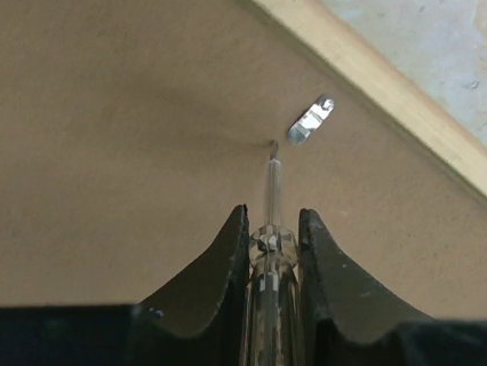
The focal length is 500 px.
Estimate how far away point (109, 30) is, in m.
0.195
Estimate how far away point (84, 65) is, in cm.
19.7
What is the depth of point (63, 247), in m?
0.211
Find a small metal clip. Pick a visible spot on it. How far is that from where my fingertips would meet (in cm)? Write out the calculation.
Where the fingertips would meet: at (277, 222), depth ≈ 14.9 cm
Small metal clip: at (308, 124), depth ≈ 20.9 cm
Ahead = object depth − fingertip depth = 20.9 − 14.9 = 6.0 cm
Right of the fingertips ≈ 1.3 cm
Down from the fingertips ≈ -3.4 cm
Distance = √(ahead² + right² + down²) = √(6.0² + 1.3² + (-3.4)²) = 7.0 cm
